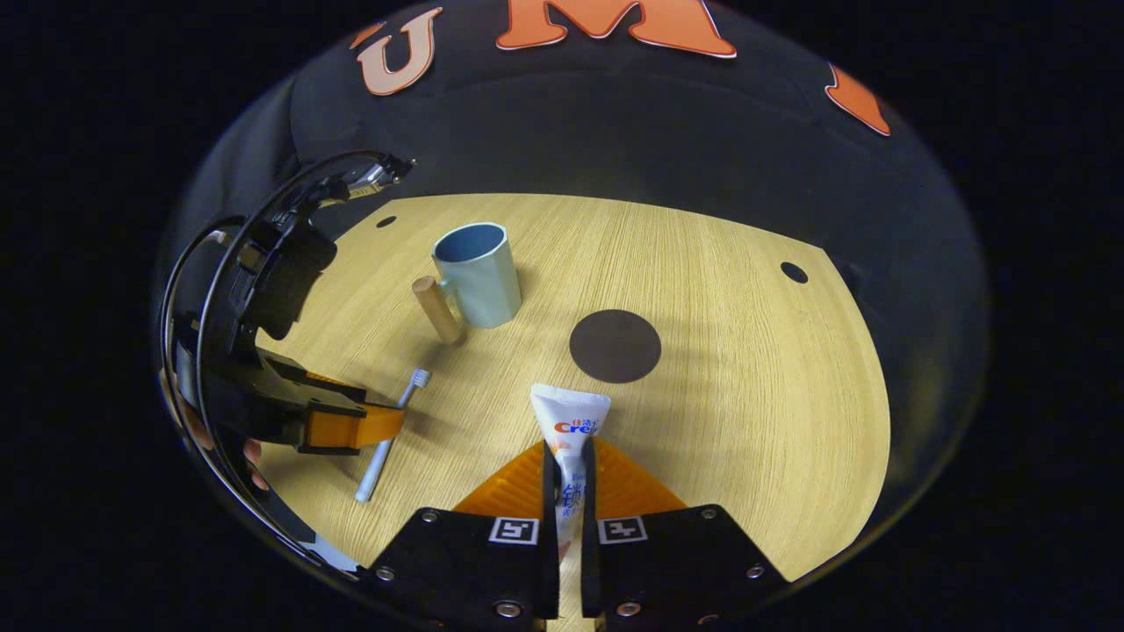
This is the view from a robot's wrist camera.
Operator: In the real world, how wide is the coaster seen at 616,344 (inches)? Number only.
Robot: 3.3
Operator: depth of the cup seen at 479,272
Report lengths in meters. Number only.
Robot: 0.213
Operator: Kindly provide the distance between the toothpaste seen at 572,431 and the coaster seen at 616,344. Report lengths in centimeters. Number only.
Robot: 12.6
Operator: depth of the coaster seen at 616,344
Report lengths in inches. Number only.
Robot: 9.6
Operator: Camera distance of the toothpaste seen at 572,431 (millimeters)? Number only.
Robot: 131
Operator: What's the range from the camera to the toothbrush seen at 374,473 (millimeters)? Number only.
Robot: 162
